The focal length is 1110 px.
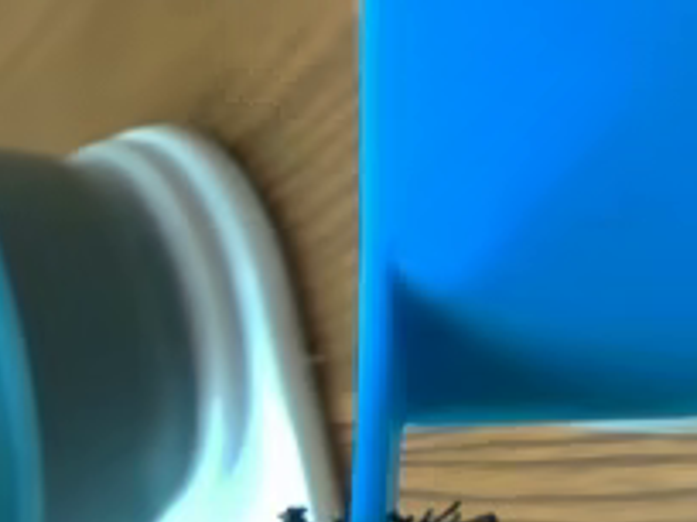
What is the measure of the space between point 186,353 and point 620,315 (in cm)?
27.4

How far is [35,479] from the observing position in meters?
0.318

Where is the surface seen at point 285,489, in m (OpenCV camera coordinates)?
(-0.020, 0.074, 0.370)

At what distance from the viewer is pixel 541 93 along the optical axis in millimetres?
90

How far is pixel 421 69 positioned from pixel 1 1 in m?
0.538

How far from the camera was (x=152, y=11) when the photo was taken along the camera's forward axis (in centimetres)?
44.6

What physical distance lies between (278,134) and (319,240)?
0.041m

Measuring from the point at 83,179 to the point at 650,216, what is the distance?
0.298 metres

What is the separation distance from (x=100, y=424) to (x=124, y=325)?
1.18 inches

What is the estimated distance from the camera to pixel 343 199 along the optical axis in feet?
1.177

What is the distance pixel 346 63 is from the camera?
348mm

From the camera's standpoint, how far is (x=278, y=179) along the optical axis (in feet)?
1.270

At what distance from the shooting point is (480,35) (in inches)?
3.52

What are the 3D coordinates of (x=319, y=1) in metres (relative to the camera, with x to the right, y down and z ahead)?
(-0.009, -0.084, 0.355)

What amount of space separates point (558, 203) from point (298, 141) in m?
0.287

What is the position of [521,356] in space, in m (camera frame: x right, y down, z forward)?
(0.015, 0.008, 0.096)

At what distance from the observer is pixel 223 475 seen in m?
0.387

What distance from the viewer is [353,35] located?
1.128 feet
